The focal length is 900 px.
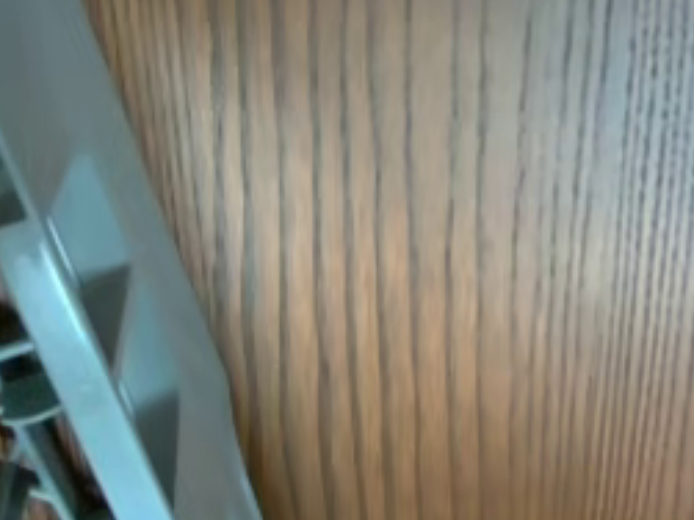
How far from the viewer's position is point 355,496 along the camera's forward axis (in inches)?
11.54

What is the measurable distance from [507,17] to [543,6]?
10 mm

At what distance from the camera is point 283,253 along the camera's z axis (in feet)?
0.837

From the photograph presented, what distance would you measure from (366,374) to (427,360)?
0.76 inches

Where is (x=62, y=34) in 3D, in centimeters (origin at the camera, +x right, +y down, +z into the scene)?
(-6.1, -4.8, 18.7)

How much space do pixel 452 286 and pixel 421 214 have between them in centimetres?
2.5

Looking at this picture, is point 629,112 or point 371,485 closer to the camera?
point 629,112

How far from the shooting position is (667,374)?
0.982 ft

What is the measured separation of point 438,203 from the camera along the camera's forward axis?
0.850 feet

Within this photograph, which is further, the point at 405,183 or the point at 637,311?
the point at 637,311

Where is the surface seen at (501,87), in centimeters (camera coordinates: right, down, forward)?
(4.2, -4.7, 25.0)

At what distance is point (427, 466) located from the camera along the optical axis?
0.964 ft

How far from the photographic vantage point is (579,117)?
0.258 m

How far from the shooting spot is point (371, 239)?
0.850 feet

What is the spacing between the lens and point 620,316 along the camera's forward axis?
0.287 metres

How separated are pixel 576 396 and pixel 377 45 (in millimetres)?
133

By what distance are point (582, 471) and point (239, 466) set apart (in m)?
0.118

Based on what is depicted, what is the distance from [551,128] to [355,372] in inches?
3.61

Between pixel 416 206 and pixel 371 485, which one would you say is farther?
pixel 371 485

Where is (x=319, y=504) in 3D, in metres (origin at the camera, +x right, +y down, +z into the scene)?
(-0.010, 0.079, 0.292)

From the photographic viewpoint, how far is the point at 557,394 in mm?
293
